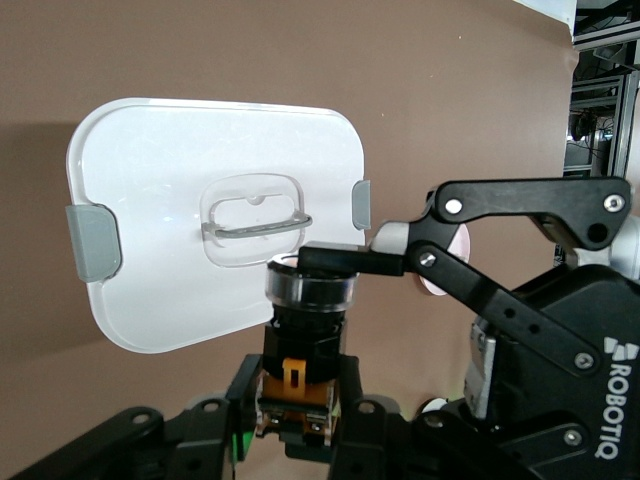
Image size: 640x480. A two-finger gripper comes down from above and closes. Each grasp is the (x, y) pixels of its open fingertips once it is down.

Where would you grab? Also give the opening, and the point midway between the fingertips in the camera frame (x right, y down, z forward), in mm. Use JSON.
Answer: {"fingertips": [[267, 214], [268, 239]], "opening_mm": 28, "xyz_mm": [-59, -18, 415]}

